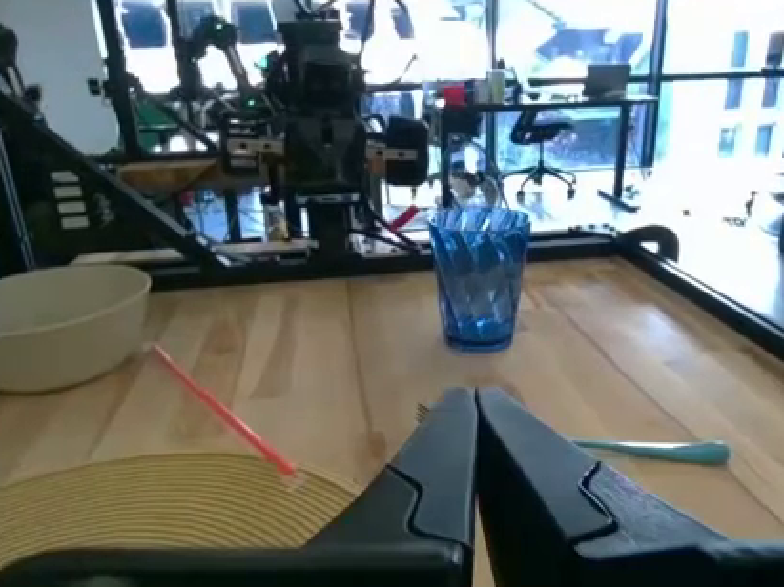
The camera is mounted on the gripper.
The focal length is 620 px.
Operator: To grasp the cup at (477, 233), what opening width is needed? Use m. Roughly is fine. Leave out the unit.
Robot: 0.07
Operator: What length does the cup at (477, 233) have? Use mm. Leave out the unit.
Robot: 132
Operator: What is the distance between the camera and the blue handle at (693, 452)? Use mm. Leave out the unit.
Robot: 397
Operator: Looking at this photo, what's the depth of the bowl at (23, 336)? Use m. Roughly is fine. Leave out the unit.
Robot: 0.46
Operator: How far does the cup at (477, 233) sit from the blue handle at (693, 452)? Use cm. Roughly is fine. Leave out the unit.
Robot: 23
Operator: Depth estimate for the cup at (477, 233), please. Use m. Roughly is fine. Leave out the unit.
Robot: 0.51
